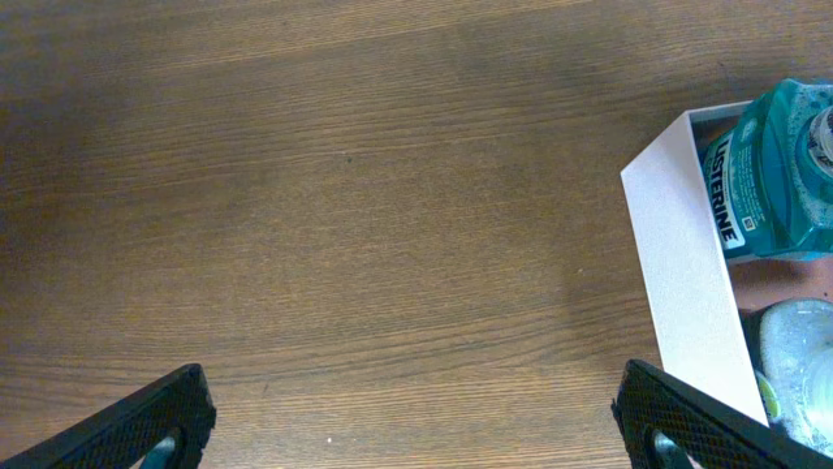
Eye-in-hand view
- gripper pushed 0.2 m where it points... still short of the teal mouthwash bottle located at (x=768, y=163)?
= no
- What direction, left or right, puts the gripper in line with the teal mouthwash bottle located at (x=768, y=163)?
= right
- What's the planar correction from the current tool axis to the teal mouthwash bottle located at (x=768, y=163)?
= right: 0.149 m, up: 0.022 m
